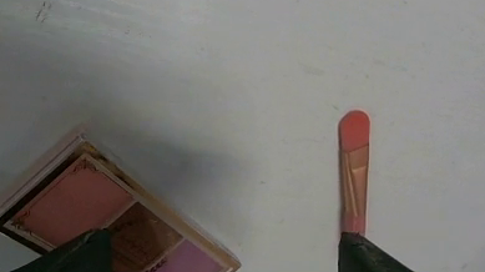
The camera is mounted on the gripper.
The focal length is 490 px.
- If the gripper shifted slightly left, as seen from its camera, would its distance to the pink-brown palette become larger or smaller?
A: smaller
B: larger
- A
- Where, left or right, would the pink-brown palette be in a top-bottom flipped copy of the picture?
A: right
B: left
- B
